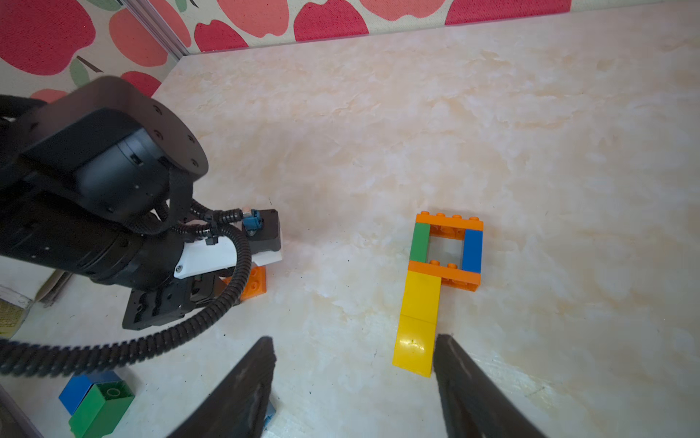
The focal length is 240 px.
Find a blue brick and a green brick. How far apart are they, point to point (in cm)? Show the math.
Blue brick: pixel (473, 250), depth ≈ 23.2 cm
Green brick: pixel (420, 242), depth ≈ 25.0 cm
Gap in the image plane ≈ 4.5 cm
Depth gap = 25.0 - 23.2 = 1.8 cm
Total distance = √(gap in the image plane² + depth gap²) = √(4.5² + 1.8²) = 4.8 cm
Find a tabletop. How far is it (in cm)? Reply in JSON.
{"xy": [530, 151], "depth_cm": 29.2}
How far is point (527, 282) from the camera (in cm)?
23.5
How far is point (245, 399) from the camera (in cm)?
7.8
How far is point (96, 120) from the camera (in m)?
0.117
